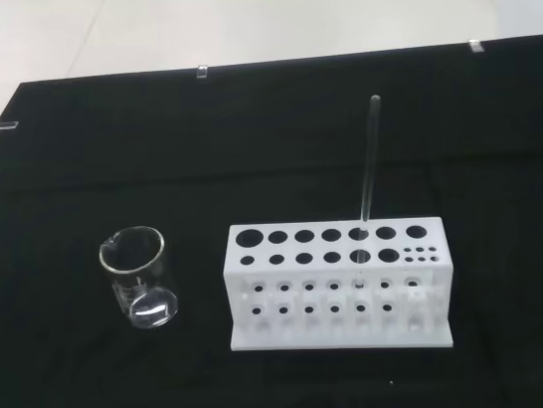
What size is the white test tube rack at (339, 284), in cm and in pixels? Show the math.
Real span ≈ 22.7 cm
Edge pixels: (226, 285), (451, 281)
Span in the image = √((451 − 226)² + (285 − 281)²) = 225 px
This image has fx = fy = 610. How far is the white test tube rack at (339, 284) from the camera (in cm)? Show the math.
Distance from the camera = focal length × real span ÷ span in the image = 610 × 22.7 ÷ 225 = 61.5 cm
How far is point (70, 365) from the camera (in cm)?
65.2
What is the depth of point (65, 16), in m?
3.09
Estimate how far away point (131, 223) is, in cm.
82.0
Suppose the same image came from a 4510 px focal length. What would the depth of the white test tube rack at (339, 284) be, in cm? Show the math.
Distance from the camera = focal length × real span ÷ span in the image = 4510 × 22.7 ÷ 225 = 455.0 cm
